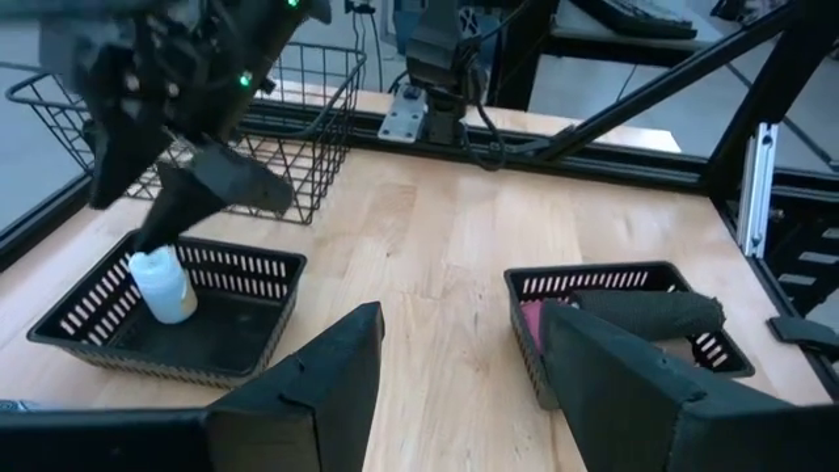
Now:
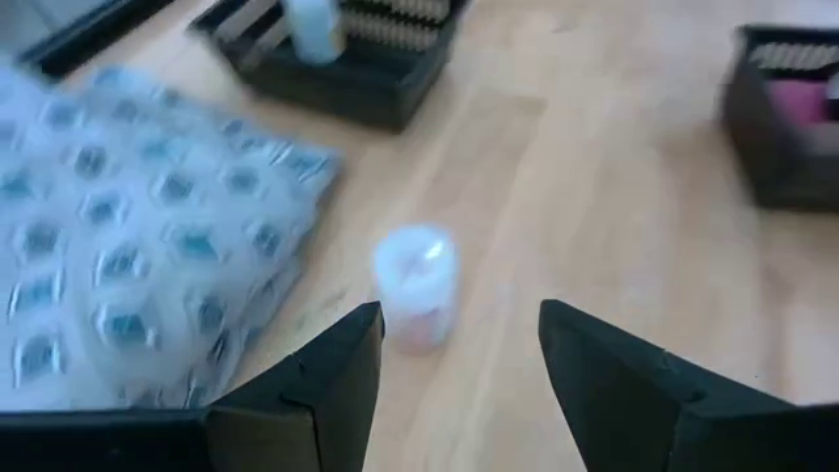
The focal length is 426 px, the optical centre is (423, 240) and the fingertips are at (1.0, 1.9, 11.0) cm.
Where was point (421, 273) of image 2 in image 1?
out of view
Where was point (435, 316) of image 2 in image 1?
out of view
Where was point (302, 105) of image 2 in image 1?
[156, 377]
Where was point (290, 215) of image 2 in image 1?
out of view
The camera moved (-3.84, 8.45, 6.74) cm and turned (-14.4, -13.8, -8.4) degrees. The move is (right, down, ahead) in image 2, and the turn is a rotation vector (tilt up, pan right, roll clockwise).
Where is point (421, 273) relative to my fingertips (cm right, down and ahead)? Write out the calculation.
Same point in image 1: out of view, so can't triangulate
Estimated depth: about 15.6 cm
Right of the camera = (x - centre x) * depth / focal length = (421 - 423) * 15.6 / 426 = -0.1 cm
Down from the camera = (y - centre y) * depth / focal length = (273 - 240) * 15.6 / 426 = 1.2 cm
Offset = (right, down, depth) - fingertips = (-0.1, 1.2, 15.6) - (1.0, 1.9, 11.0) = (-1.1, -0.7, 4.6) cm
Between the fingers? no
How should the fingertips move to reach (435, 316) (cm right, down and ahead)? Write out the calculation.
Same point in image 1: out of view, so can't triangulate
Estimated depth: about 17.4 cm
Right of the camera = (x - centre x) * depth / focal length = (435 - 423) * 17.4 / 426 = 0.5 cm
Down from the camera = (y - centre y) * depth / focal length = (316 - 240) * 17.4 / 426 = 3.1 cm
Offset = (right, down, depth) - fingertips = (0.5, 3.1, 17.4) - (1.0, 1.9, 11.0) = (-0.5, 1.2, 6.4) cm
Between the fingers? no
